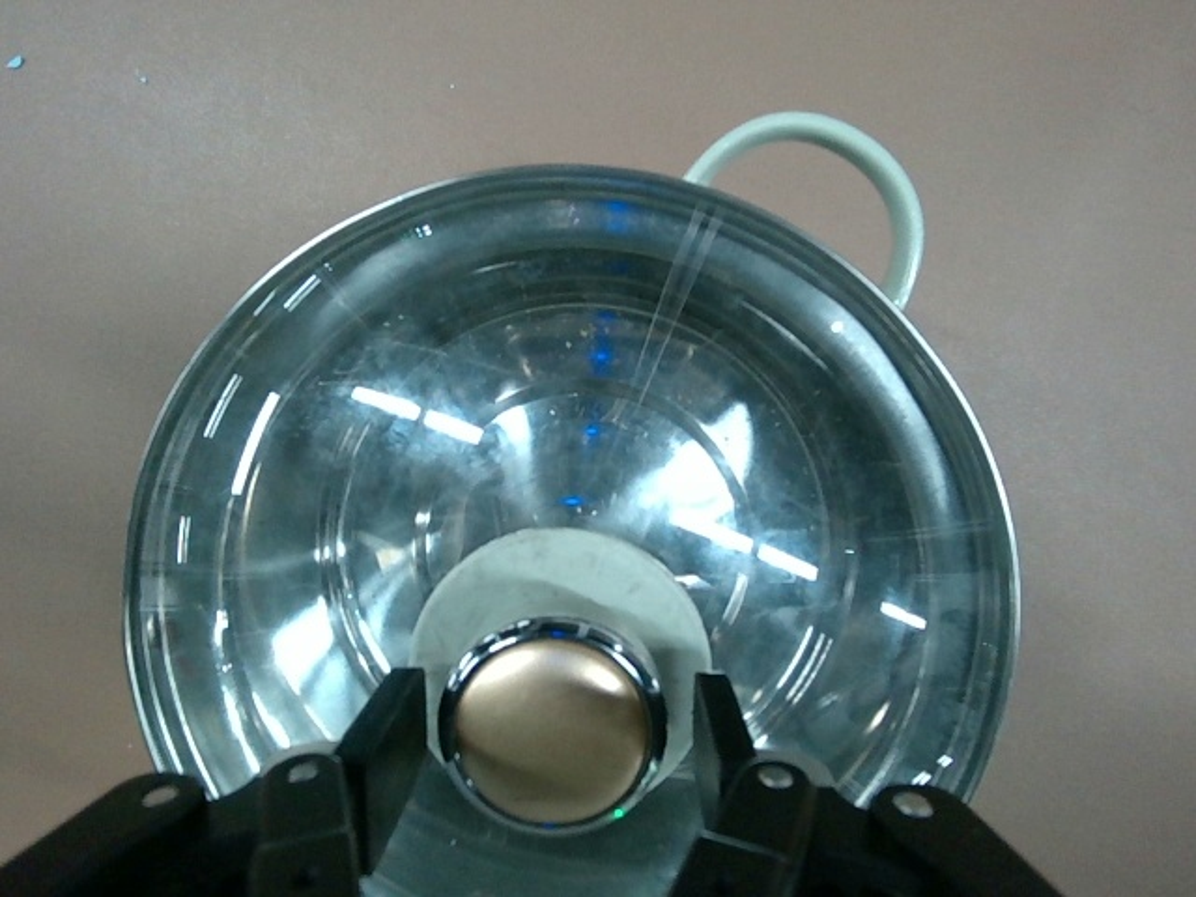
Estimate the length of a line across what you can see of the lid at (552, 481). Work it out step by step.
Real size ≈ 22.1 cm
Opposite edges: (142, 477), (999, 487)
Size in pixels = √((999 − 142)² + (487 − 477)²) = 857 px
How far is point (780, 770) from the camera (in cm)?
11.5
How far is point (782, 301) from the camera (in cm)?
19.1
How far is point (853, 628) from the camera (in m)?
0.214
